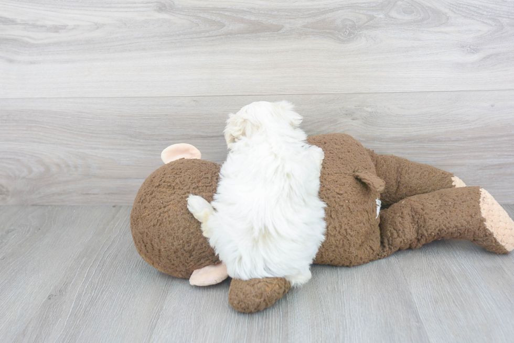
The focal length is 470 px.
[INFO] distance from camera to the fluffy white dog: 62.3 cm
